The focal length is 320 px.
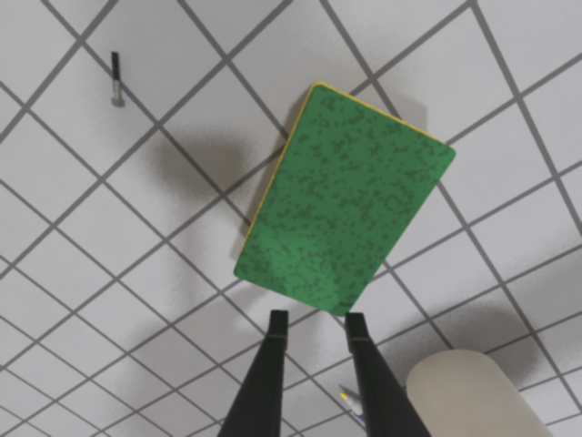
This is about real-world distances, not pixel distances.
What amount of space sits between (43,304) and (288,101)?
0.643 ft

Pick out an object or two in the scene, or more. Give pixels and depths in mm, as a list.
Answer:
- bolt (115, 81): 138 mm
- sponge (338, 200): 126 mm

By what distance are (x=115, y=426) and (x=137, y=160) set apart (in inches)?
8.82

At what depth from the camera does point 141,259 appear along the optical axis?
0.182m

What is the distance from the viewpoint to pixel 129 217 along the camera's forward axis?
17.1cm

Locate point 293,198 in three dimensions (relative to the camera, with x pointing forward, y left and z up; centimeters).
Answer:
(12.6, -0.1, 0.8)

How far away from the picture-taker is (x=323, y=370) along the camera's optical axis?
213 millimetres

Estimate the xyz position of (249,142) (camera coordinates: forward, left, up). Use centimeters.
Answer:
(15.0, 1.9, 3.5)

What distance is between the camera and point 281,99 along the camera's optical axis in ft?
0.463

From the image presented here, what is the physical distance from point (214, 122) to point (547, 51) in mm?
140

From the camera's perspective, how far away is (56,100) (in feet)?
0.481

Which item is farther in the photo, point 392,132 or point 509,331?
point 509,331

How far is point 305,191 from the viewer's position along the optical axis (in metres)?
0.125

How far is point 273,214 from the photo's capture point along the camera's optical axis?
0.130 metres

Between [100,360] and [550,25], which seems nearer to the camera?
[550,25]

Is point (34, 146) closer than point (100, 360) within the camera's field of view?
Yes

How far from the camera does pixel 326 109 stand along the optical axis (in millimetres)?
111

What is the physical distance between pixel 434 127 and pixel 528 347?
152 millimetres
